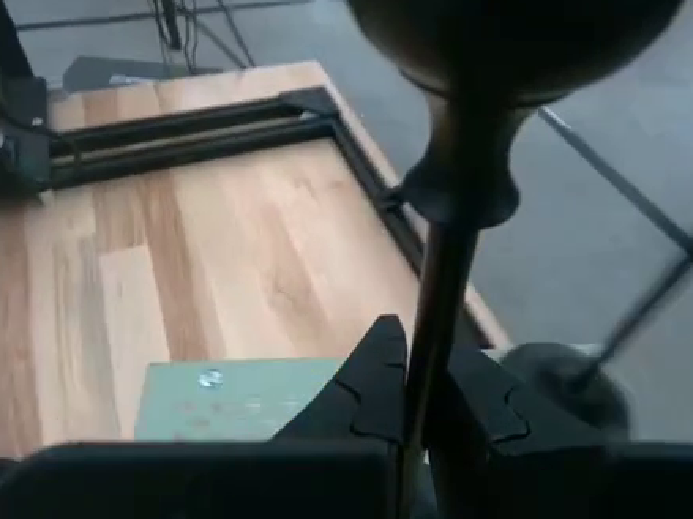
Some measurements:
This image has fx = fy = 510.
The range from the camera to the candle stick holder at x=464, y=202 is 64 mm.
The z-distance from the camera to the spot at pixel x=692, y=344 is 1475 mm.
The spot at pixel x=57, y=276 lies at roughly 469 mm from the camera.
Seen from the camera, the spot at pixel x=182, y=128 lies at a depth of 603 mm.
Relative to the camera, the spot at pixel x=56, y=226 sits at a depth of 508 mm.
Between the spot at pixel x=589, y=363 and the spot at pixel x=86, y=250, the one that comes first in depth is the spot at pixel x=589, y=363.
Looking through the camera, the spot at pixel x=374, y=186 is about 554 mm away.
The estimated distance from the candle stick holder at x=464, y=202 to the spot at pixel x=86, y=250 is 501 mm.
